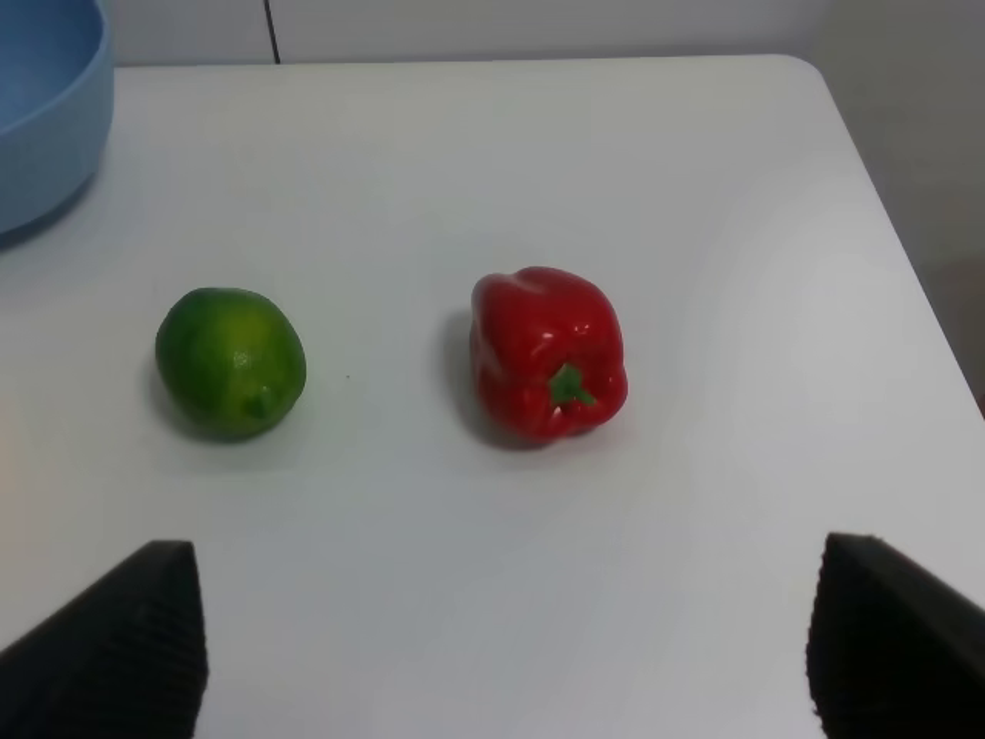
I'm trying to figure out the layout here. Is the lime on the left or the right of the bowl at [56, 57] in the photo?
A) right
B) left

A)

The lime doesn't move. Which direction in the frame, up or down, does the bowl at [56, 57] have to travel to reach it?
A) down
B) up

A)

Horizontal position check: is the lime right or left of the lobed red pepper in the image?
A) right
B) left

B)

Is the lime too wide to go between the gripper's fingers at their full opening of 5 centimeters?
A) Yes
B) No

A)

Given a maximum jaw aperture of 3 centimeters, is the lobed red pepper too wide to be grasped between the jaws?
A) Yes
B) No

A)

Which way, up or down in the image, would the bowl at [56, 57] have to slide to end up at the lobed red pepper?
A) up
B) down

B)

